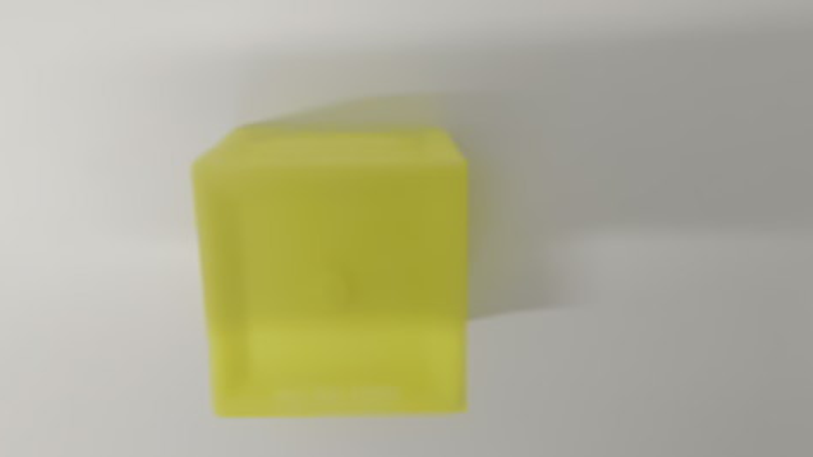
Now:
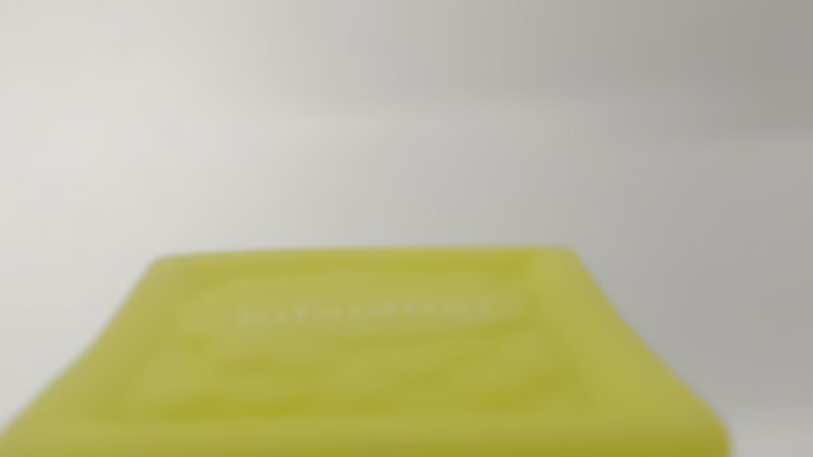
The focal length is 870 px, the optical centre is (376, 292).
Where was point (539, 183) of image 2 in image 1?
[590, 258]
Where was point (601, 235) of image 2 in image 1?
[685, 339]
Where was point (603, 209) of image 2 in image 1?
[689, 299]
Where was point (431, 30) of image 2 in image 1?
[420, 12]
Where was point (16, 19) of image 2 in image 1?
out of view
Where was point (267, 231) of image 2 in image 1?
[160, 328]
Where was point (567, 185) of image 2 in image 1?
[634, 262]
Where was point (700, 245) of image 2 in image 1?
out of view
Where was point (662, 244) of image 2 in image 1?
[779, 353]
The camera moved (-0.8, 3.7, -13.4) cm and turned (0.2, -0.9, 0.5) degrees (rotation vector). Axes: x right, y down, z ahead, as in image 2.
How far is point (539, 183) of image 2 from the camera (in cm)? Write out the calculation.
Same point in image 1: (590, 258)
Lens distortion: small
Corrected for the turn = (590, 258) rotated by (-0.2, 0.9, -0.5) degrees = (604, 259)
Shift in y = 259 - 183 = 76 px
Pixels from centre = 259 - 292 = -33 px
Depth = (focal length * move down - pixels from centre * move ahead) / shift = (870 * 3.7 - (-33) * (-13.4)) / 76 = (3219 - 442.2) / 76 = 2776.8 / 76 = 36.5 cm
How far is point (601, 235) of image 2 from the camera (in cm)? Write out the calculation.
Same point in image 1: (685, 339)
Lens distortion: small
Corrected for the turn = (685, 339) rotated by (-0.2, 0.9, -0.5) degrees = (701, 340)
Shift in y = 340 - 235 = 105 px
Pixels from centre = 340 - 292 = 48 px
Depth = (focal length * move down - pixels from centre * move ahead) / shift = (870 * 3.7 - 48 * (-13.4)) / 105 = (3219 - (-643.2)) / 105 = 3862.2 / 105 = 36.8 cm
